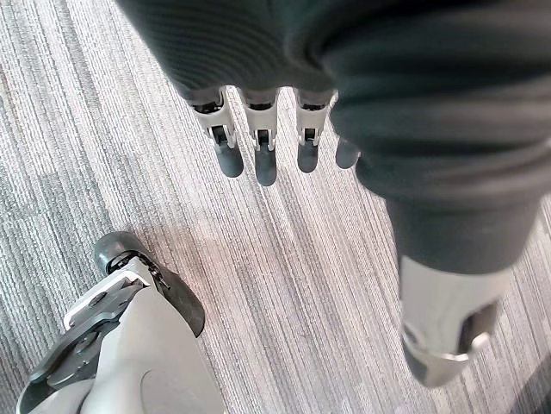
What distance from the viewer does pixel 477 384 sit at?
62.8 cm

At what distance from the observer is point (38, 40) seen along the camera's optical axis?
0.371 m

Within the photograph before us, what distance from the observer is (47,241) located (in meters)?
0.352

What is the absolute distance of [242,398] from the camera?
42.2cm

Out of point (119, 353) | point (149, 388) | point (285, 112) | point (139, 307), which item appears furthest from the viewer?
point (285, 112)

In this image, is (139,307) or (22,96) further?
(22,96)

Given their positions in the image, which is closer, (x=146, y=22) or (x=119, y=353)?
(x=146, y=22)

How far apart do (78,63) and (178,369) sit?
1.514 ft

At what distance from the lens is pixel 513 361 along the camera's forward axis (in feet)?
2.293

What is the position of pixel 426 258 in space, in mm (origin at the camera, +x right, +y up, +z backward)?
(35, -11, -65)

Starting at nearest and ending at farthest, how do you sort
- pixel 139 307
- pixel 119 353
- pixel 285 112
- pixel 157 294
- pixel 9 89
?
1. pixel 119 353
2. pixel 139 307
3. pixel 157 294
4. pixel 9 89
5. pixel 285 112

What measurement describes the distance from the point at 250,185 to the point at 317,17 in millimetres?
417

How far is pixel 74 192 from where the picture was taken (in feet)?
1.210

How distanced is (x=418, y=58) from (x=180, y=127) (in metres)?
0.444

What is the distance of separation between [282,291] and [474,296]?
1.373ft

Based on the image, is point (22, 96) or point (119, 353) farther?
point (22, 96)

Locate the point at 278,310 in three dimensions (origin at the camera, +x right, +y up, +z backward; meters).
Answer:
(-0.010, -0.166, -0.457)

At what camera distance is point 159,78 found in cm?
42.5

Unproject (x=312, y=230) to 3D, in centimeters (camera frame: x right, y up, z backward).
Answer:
(5.3, -2.9, -49.9)

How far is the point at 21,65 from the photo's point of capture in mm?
360

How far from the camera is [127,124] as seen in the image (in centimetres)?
40.1

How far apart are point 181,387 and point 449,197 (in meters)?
0.151

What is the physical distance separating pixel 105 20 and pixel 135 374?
51.7 cm
